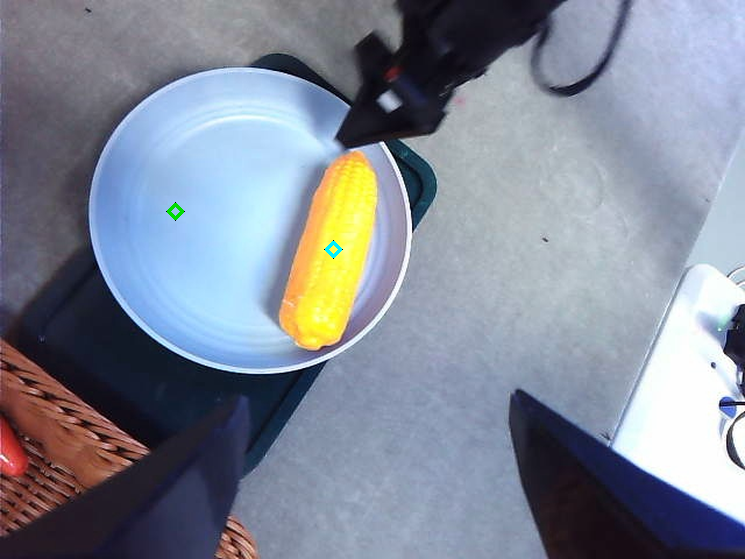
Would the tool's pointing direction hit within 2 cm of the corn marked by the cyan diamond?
No.
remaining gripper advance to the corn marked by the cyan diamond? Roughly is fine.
22 cm.
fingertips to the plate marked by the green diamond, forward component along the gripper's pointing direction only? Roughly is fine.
24 cm.
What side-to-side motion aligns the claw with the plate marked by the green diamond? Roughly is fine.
Left by 14 cm.
